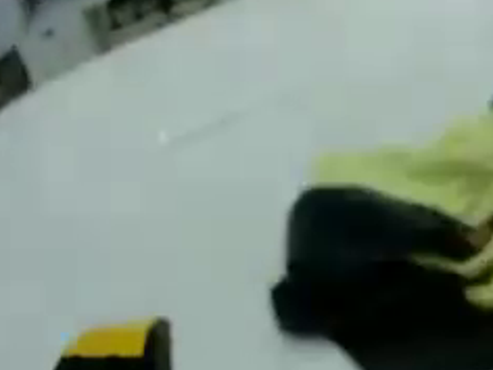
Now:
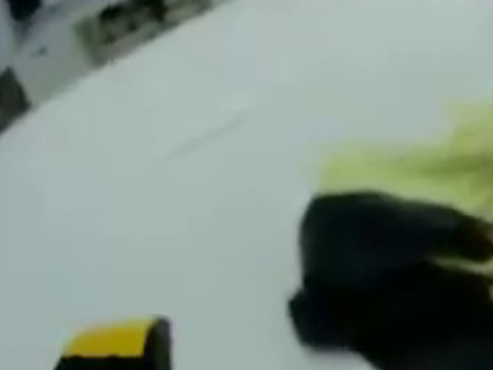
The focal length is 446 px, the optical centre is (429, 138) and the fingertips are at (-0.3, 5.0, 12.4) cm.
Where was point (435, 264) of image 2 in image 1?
[415, 262]
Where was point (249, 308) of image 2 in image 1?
[234, 295]
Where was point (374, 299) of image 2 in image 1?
[355, 292]
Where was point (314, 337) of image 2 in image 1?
[295, 325]
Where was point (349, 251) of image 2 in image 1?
[334, 243]
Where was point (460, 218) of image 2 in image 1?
[442, 220]
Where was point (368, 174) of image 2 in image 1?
[358, 171]
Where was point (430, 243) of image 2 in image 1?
[411, 242]
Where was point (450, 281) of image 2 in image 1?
[428, 278]
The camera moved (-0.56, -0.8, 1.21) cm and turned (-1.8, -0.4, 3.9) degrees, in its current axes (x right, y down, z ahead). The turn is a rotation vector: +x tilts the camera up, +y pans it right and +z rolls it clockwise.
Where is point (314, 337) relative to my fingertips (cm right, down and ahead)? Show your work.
Same point in image 1: (295, 325)
Lens distortion: large, but it mostly cancels out here
With the camera's turn undone = (295, 325) rotated by (1.8, 0.4, -3.9) degrees = (312, 317)
Disparity in y = 317 - 337 = -20 px
Pixels from centre = 317 - 138 = 179 px
Depth = (focal length * move down - pixels from centre * move ahead) / disparity = (446 * (-0.8) - 179 * 1.21) / (-20) = (-356.8 - 216.59) / (-20) = -573.39 / (-20) = 28.7 cm
Right of the camera ≈ -8.2 cm
Down from the camera ≈ 14.2 cm
From the fingertips = (right, down, depth) - fingertips = (-8.2, 14.2, 28.7) - (-0.3, 5.0, 12.4) = (-7.9, 9.2, 16.3) cm
Between the fingers? no
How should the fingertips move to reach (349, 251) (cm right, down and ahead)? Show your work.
Same point in image 1: (334, 243)
Lens distortion: small
With the camera's turn undone = (334, 243) rotated by (1.8, 0.4, -3.9) degrees = (345, 234)
Disparity in y = 234 - 251 = -17 px
Pixels from centre = 234 - 138 = 96 px
Depth = (focal length * move down - pixels from centre * move ahead) / disparity = (446 * (-0.8) - 96 * 1.21) / (-17) = (-356.8 - 116.16) / (-17) = -472.96 / (-17) = 27.8 cm
Right of the camera ≈ -5.2 cm
Down from the camera ≈ 7.3 cm
From the fingertips = (right, down, depth) - fingertips = (-5.2, 7.3, 27.8) - (-0.3, 5.0, 12.4) = (-4.9, 2.3, 15.4) cm
Between the fingers? no
